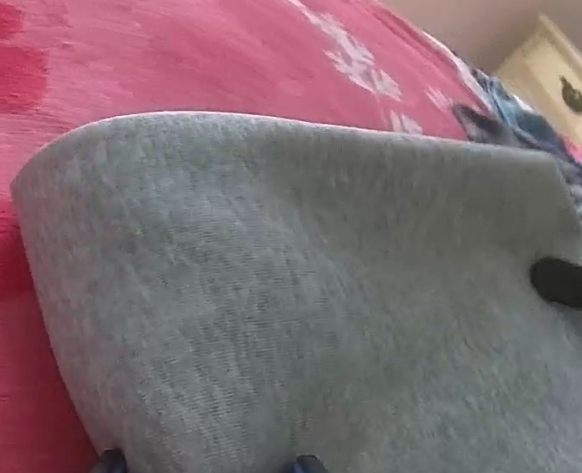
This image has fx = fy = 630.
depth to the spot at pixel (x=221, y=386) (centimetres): 14.4
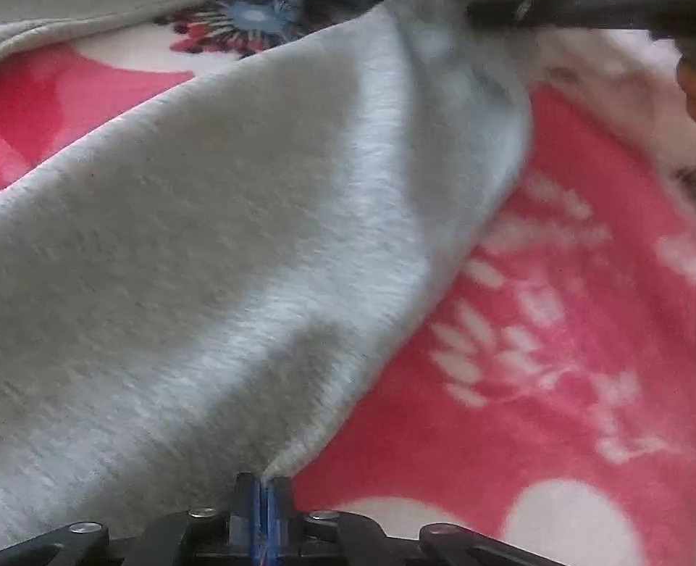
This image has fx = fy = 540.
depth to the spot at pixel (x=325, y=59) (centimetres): 22.3
